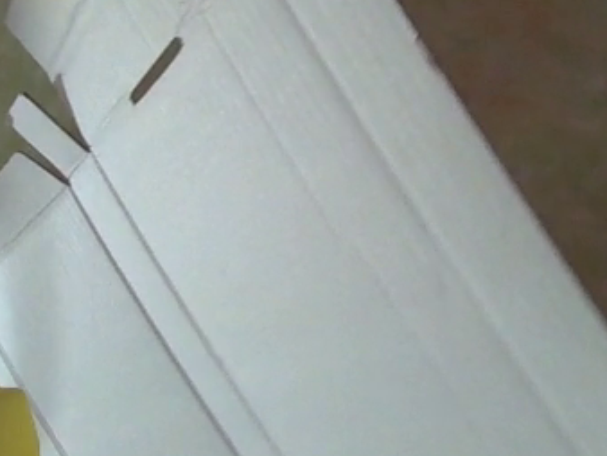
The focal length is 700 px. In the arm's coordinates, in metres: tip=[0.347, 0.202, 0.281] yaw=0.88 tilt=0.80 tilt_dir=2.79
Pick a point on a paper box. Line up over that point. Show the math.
Paper box: pixel (306, 300)
Going straight down, the gripper lands at: (470, 387)
Gap right in the picture ≈ -0.045 m
Gap up in the picture ≈ 0.023 m
Picture right, in the arm's axes = (cos(yaw), sin(yaw)) = (cos(0.88), sin(0.88)) = (0.637, 0.771)
Picture up, in the arm's axes = (-sin(yaw), cos(yaw)) = (-0.771, 0.637)
Move = gap right * picture right + gap up * picture up = -0.045 * (0.637, 0.771) + 0.023 * (-0.771, 0.637) = (-0.046, -0.020) m
Goal = tip + move = (0.347, 0.202) + (-0.046, -0.020) = (0.301, 0.182) m
Distance to move = sqrt((-0.046)^2 + (-0.020)^2) = 0.050 m
Lined up already (within 0.02 m)? 0.050 >= 0.02, so no
